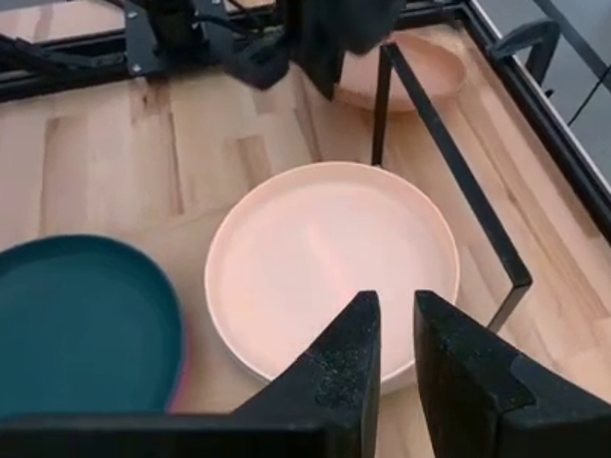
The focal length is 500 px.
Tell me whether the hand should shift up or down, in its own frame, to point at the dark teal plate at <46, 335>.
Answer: down
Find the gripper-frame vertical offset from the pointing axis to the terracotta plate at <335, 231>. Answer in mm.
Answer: 96 mm down
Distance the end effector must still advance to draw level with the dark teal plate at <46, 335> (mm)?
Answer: roughly 205 mm
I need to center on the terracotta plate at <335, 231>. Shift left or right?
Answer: left
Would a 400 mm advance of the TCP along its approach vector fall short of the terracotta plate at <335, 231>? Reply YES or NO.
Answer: NO
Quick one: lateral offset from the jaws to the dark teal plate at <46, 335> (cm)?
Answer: 23.3 cm to the left
